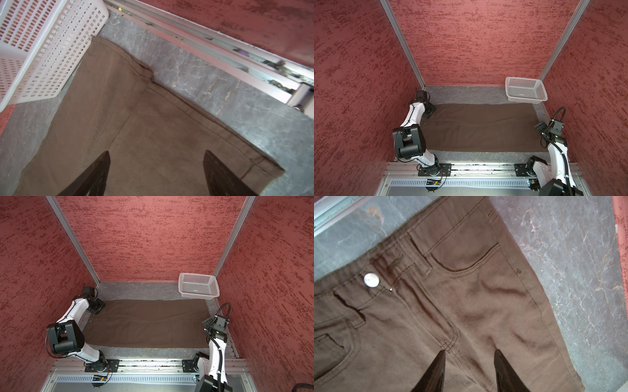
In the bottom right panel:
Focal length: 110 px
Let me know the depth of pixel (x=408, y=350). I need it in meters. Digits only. 0.184
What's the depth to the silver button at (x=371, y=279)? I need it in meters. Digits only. 0.142
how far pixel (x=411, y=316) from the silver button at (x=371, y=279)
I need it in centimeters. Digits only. 6.7
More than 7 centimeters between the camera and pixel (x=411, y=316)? yep
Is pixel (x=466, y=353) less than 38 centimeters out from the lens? yep
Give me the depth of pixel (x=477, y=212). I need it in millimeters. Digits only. 169
